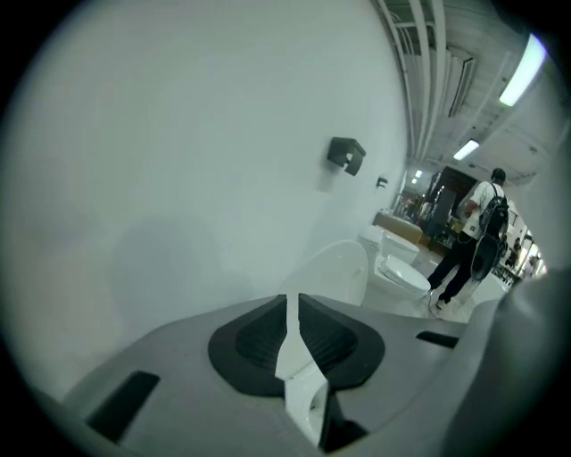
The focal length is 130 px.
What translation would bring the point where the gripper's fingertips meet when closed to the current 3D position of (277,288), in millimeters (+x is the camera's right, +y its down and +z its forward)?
(-80, 275, 584)

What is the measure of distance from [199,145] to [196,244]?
0.756 feet

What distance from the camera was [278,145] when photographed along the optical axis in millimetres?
351

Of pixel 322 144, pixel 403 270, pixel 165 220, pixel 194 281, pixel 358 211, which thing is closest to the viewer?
pixel 165 220

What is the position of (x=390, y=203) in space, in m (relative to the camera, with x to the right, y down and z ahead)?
(2.699, -0.658, 3.144)

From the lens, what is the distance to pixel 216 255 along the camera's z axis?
1.165 ft

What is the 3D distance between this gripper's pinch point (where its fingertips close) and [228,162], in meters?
0.30

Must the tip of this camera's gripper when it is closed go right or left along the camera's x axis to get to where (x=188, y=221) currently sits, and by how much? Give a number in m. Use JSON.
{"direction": "left", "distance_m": 0.240}

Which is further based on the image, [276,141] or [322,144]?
[322,144]

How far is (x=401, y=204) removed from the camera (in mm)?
3873

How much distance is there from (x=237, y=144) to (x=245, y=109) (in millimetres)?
85

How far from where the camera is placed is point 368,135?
73.6 cm

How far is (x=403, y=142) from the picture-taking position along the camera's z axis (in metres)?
1.86

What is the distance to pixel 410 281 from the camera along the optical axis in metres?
0.76

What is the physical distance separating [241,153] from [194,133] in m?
0.12

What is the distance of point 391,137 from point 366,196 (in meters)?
0.83

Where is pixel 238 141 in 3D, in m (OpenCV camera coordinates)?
(-0.120, -0.202, 0.271)

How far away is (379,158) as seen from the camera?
1078 millimetres

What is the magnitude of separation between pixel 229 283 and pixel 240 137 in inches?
17.60

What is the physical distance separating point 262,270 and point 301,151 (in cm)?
47.2

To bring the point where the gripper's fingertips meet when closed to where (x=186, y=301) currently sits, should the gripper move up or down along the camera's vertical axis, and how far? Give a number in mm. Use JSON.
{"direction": "down", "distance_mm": 172}

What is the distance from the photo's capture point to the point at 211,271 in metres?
0.36

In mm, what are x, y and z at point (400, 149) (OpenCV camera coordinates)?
(1888, -1359, 1749)

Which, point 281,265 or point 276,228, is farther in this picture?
point 281,265

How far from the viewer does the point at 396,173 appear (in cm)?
214.5

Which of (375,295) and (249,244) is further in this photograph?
(375,295)

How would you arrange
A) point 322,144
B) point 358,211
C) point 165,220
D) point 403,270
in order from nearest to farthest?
1. point 165,220
2. point 322,144
3. point 403,270
4. point 358,211
